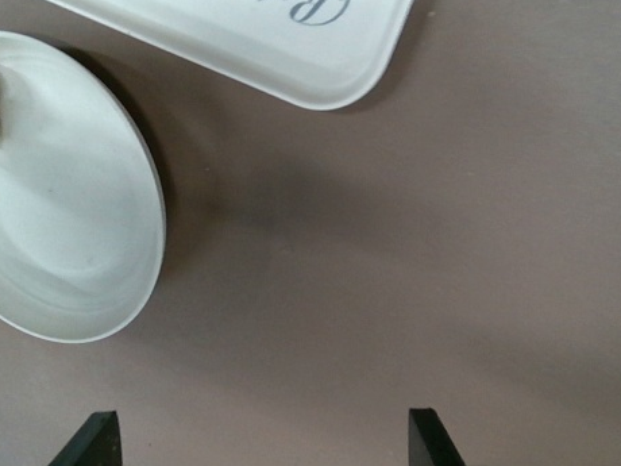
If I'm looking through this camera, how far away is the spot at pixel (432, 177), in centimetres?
26.2 centimetres

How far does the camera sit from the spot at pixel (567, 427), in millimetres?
285 millimetres

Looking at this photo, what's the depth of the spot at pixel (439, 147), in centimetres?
25.6 centimetres

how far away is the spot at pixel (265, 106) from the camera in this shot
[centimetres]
27.6 centimetres

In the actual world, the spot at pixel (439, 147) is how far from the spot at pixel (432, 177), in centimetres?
1.5 centimetres

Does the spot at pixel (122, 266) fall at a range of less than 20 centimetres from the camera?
no

